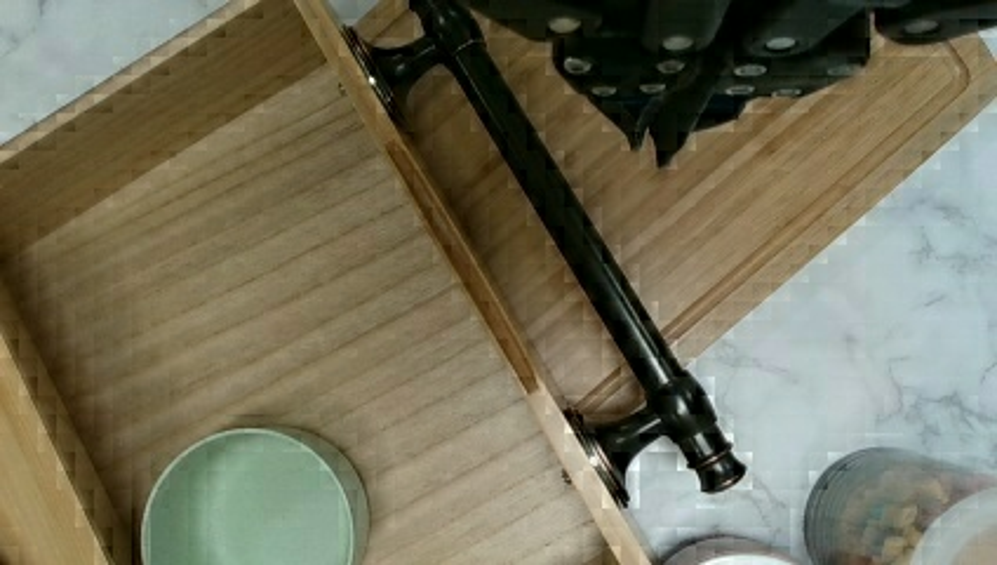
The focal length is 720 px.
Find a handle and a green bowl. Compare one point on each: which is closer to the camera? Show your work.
Handle: at (565, 222), depth ≈ 36.8 cm
Green bowl: at (250, 500), depth ≈ 42.1 cm
Compare the depths: 36.8 < 42.1
Closer to the camera: handle
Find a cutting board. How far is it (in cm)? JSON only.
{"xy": [751, 222], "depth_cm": 43.3}
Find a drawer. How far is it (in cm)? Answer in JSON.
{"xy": [283, 318], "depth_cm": 43.4}
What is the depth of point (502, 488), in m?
0.418
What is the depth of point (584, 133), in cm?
44.4
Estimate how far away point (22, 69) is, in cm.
48.8
